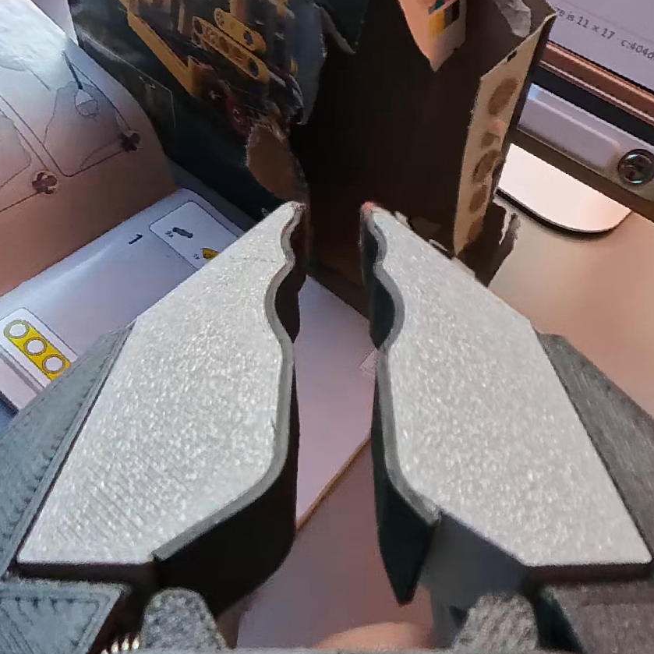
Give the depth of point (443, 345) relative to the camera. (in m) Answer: I'd say 0.094 m.
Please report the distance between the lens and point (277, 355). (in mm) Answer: The depth is 92 mm.
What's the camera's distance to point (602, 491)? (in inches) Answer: Somewhere near 2.9 in.
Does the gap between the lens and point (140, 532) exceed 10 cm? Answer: no
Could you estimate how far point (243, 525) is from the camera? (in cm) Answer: 7.1 cm from the camera.
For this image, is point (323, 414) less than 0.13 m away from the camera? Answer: no
